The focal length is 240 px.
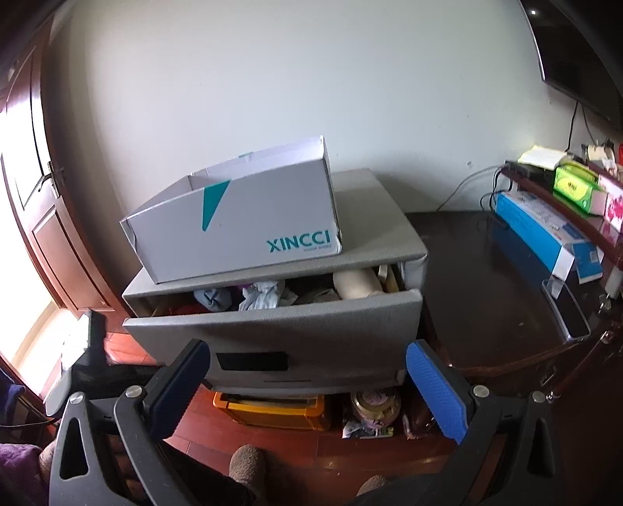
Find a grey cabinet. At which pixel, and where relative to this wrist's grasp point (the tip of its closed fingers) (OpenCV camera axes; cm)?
(374, 218), offset (10.0, -11.2, 22.5)

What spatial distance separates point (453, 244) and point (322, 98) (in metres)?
0.50

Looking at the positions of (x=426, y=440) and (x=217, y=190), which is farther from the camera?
(x=426, y=440)

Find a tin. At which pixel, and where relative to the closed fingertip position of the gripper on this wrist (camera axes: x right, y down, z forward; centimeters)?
[374, 405], offset (17.1, 32.7, 40.5)

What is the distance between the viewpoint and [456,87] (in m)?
0.43

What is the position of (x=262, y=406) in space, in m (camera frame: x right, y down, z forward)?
(-0.133, 0.396, 0.587)

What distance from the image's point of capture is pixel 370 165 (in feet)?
1.99

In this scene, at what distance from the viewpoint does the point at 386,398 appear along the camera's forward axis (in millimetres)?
537

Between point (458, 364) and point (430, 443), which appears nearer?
point (458, 364)

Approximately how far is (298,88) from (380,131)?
0.817 ft

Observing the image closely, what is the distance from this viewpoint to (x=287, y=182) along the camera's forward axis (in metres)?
0.24

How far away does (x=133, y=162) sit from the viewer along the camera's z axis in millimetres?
643

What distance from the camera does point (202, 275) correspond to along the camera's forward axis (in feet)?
1.06

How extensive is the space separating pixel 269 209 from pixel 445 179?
599mm

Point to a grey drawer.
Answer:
[273, 331]

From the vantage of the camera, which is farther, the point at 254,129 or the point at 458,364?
the point at 254,129

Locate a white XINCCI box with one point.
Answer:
(241, 222)

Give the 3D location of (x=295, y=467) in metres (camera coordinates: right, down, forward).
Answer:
(-0.040, 0.614, 0.540)

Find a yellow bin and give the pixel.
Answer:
[280, 413]

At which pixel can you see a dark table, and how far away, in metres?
[498, 280], 0.381 metres

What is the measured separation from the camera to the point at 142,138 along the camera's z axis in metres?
0.59

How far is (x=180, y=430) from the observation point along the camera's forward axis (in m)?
0.65

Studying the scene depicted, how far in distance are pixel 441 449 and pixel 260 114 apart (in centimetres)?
111.5
